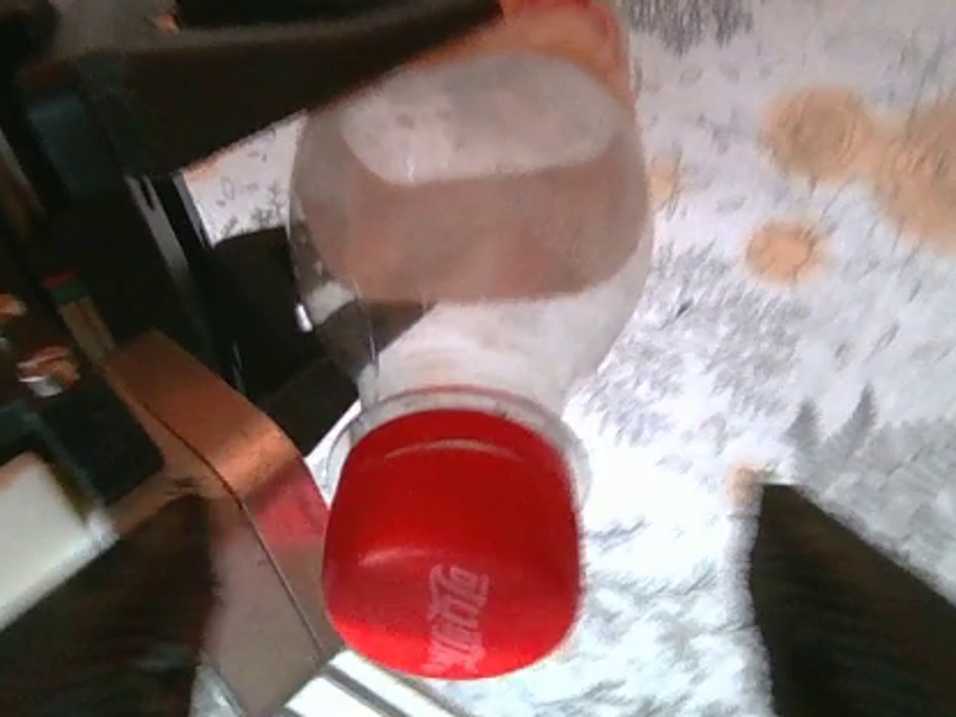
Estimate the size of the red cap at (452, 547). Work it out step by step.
Physical size ≈ 3.0 cm
Opposite edges: (452, 410), (452, 679)
Size in the image = 679 − 410 = 269 px
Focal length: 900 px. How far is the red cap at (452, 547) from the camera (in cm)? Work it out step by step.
Depth = focal length × physical size / size in the image = 900 × 3.0 / 269 = 10.0 cm
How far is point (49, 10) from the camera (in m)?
0.156
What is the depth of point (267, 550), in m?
0.106
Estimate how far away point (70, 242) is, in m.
0.141
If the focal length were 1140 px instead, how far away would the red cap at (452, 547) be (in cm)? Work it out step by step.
Depth = focal length × physical size / size in the image = 1140 × 3.0 / 269 = 12.7 cm
